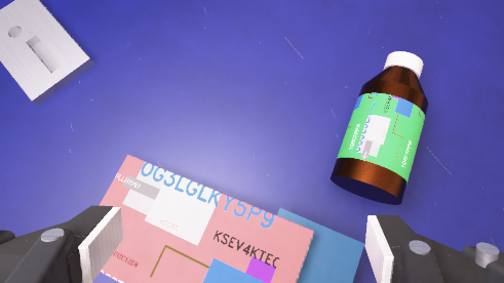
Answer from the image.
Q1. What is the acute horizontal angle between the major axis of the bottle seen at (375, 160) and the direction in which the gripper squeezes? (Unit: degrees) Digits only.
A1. 70

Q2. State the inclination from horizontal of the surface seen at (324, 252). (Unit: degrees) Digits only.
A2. 0

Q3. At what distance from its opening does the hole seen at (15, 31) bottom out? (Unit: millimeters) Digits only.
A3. 9

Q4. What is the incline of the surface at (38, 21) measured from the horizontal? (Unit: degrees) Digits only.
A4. 0

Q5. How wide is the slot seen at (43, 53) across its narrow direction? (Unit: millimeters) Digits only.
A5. 11

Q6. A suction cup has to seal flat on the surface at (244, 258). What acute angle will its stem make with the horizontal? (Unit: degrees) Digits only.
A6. 77

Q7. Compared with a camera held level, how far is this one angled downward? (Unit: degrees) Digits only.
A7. 75

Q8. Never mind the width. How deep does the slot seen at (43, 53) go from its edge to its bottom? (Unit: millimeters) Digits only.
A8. 9

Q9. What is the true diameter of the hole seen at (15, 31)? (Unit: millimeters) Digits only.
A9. 12

